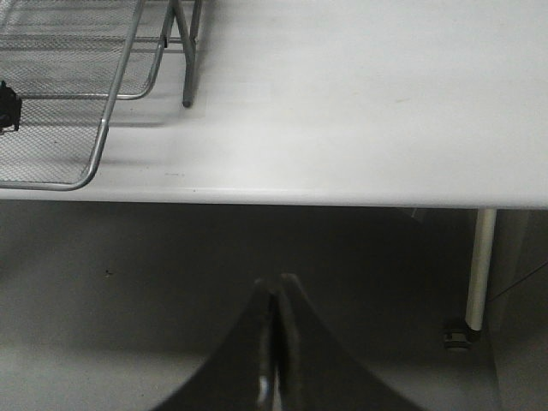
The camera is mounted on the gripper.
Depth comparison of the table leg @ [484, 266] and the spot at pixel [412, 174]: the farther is the table leg @ [484, 266].
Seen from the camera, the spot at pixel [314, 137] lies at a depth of 0.460 m.
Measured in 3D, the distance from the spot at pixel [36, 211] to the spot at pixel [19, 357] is 0.402 m.
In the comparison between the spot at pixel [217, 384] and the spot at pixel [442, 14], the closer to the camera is the spot at pixel [217, 384].
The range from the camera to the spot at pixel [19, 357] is 1.096 m.
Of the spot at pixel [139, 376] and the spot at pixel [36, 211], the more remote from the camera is the spot at pixel [36, 211].
